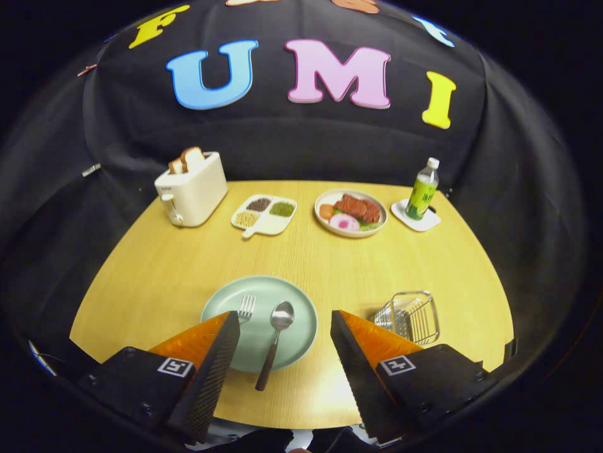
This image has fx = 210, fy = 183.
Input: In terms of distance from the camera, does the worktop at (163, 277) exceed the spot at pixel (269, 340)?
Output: Yes.
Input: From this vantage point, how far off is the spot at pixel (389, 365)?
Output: 6.2 centimeters.
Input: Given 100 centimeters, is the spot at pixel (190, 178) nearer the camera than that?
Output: Yes.
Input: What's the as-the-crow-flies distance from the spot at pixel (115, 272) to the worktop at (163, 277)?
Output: 17.9 centimeters.
